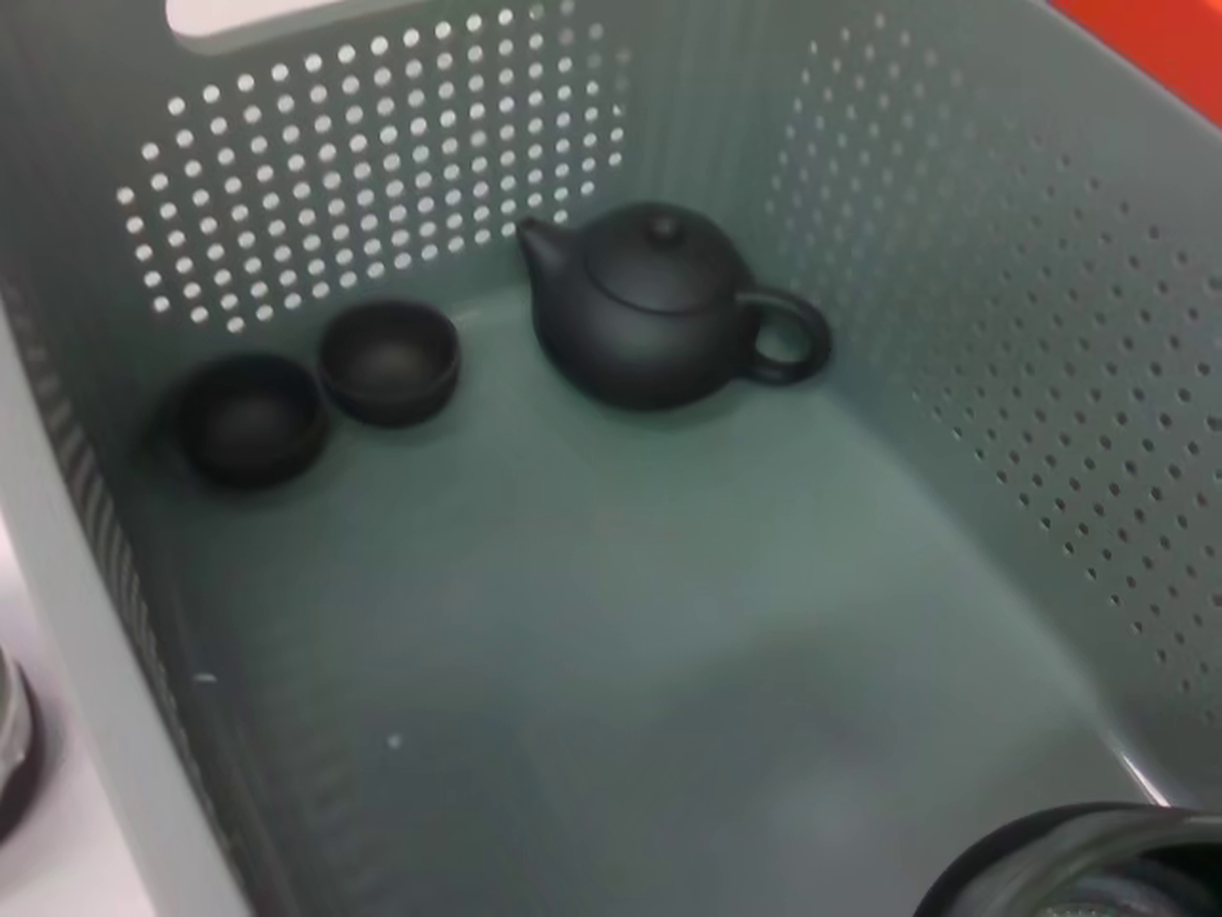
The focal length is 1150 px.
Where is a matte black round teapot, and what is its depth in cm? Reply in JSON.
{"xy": [652, 310], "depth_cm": 38.7}
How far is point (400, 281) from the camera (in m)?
0.404
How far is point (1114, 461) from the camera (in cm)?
33.2
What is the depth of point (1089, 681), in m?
0.367
